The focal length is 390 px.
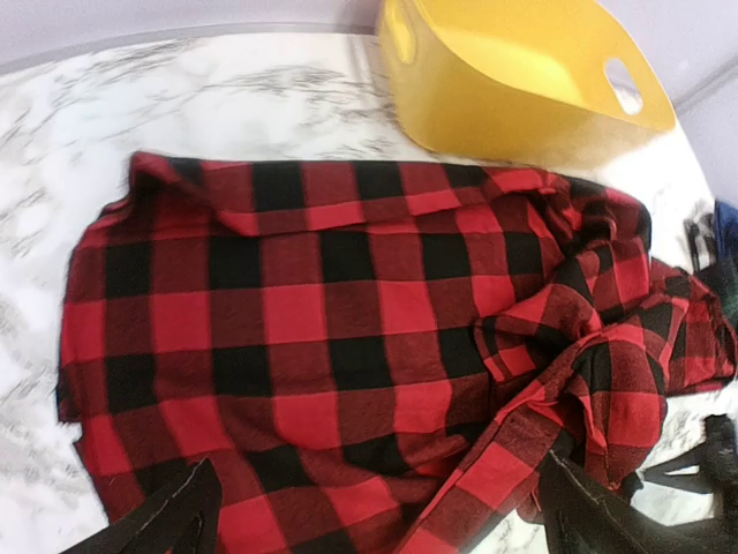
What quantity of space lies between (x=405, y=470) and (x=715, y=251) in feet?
1.748

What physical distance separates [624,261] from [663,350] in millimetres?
90

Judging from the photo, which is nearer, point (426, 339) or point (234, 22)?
point (426, 339)

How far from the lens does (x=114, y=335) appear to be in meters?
0.221

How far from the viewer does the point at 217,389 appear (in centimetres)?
23.2

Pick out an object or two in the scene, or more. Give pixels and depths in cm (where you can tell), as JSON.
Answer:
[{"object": "checked cloth", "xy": [336, 335], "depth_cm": 26.6}, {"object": "yellow tub", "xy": [519, 81]}]

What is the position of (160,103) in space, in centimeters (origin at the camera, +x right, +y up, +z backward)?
(-18.5, 15.5, -27.4)

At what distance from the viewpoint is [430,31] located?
0.221 m

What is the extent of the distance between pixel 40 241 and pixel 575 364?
406 millimetres

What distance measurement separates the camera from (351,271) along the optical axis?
28.0 cm

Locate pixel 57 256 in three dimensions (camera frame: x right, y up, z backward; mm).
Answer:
(-237, 21, -221)

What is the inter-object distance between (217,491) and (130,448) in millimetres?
167

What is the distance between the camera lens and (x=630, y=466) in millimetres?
218

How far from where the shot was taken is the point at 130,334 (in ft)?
0.739

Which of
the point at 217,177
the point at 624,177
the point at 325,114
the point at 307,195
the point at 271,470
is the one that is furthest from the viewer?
the point at 624,177

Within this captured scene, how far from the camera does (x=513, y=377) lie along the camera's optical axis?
28.4 centimetres

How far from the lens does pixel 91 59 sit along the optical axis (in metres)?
0.263

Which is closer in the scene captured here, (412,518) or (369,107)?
(412,518)
